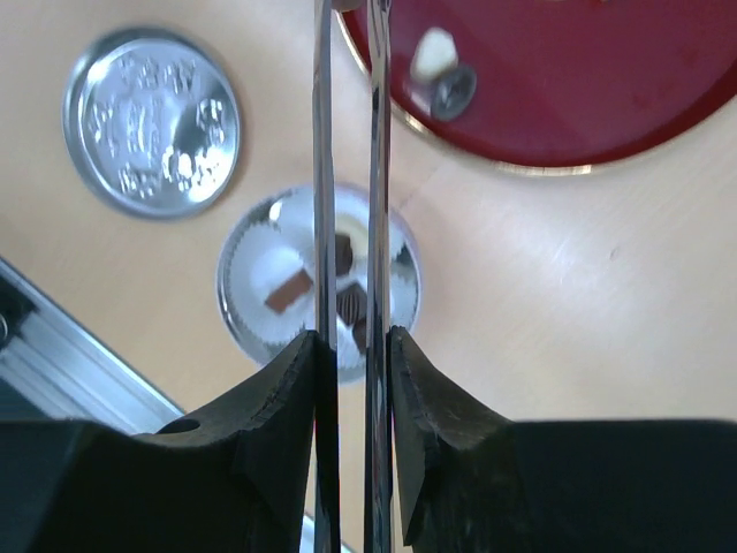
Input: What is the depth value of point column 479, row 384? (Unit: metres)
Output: ~0.360m.
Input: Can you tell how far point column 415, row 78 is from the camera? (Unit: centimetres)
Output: ~31.1cm.
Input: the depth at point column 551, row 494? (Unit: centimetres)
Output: ~3.1cm.
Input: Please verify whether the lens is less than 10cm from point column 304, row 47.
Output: No.
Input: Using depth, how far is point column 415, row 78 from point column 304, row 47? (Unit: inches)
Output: ~3.2in.
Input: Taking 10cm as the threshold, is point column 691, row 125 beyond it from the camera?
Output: Yes.
